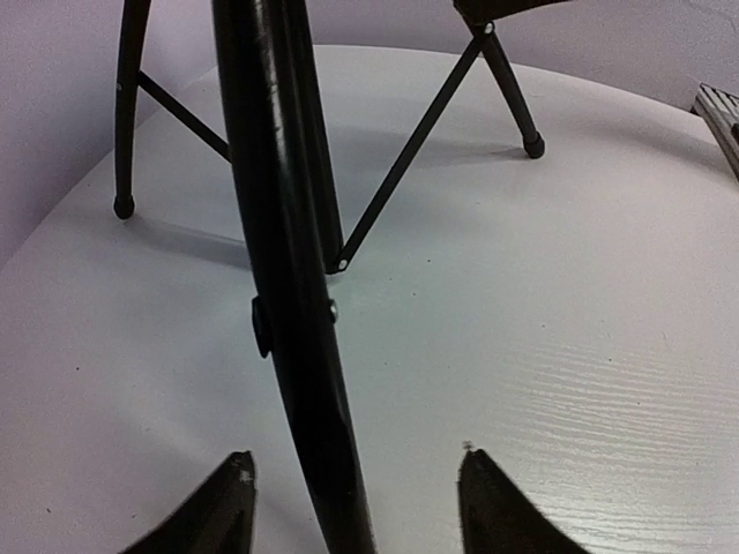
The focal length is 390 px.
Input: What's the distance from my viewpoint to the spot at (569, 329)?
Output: ~20.5 cm
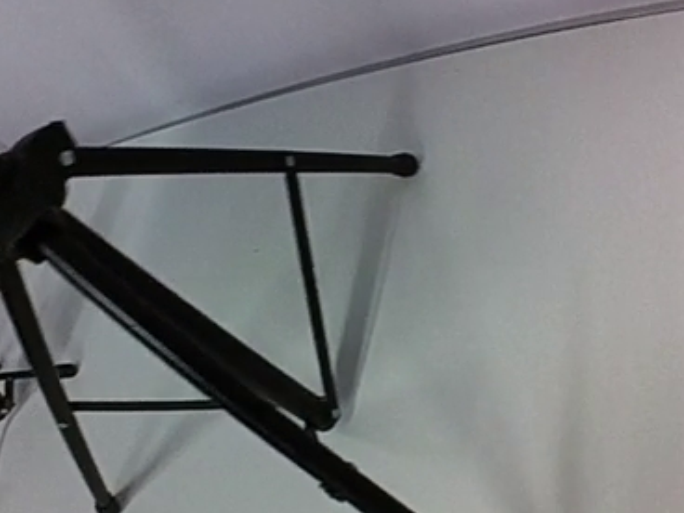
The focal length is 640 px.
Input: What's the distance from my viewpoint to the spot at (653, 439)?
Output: ~30.1 cm
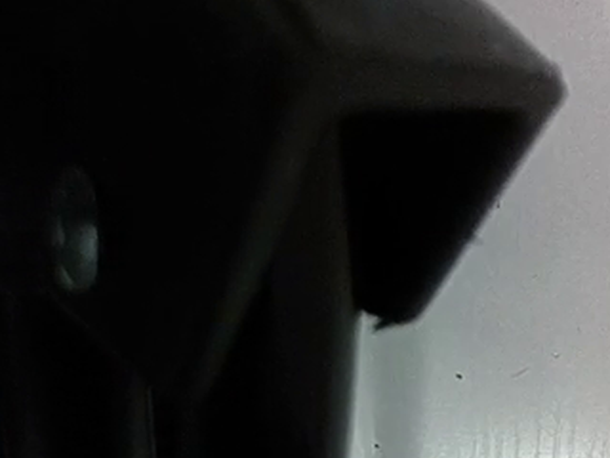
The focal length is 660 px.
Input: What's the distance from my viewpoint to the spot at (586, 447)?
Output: ~15.7 cm
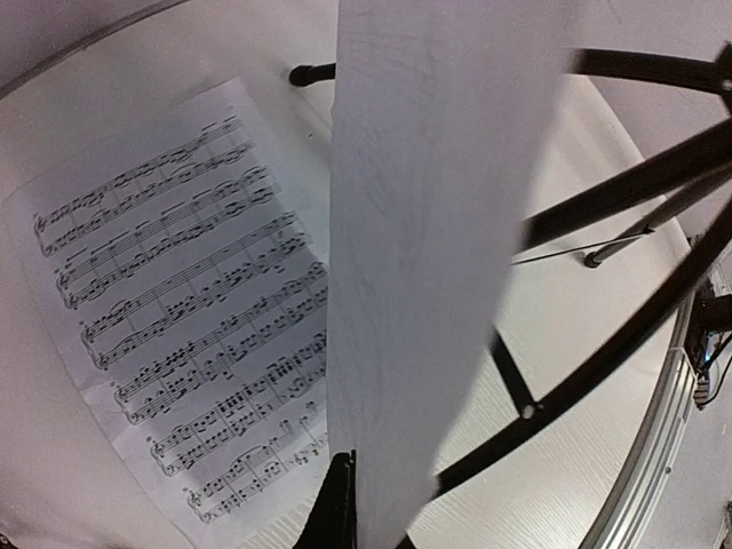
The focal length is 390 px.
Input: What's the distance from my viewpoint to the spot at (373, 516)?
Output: ~6.4 cm
